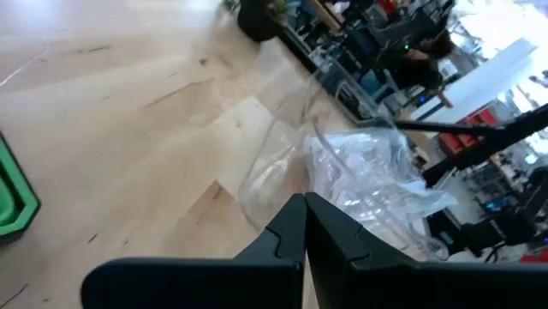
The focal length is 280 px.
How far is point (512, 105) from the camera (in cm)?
413.3
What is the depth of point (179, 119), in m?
0.274
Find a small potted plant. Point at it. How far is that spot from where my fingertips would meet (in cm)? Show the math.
Where the fingertips would meet: at (301, 205), depth ≈ 11.0 cm
Small potted plant: at (263, 13), depth ≈ 50.1 cm
Ahead = object depth − fingertip depth = 50.1 − 11.0 = 39.1 cm
Right of the fingertips ≈ -3.3 cm
Down from the fingertips ≈ -27.9 cm
Distance = √(ahead² + right² + down²) = √(39.1² + (-3.3)² + (-27.9)²) = 48.1 cm
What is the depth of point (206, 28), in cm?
43.5
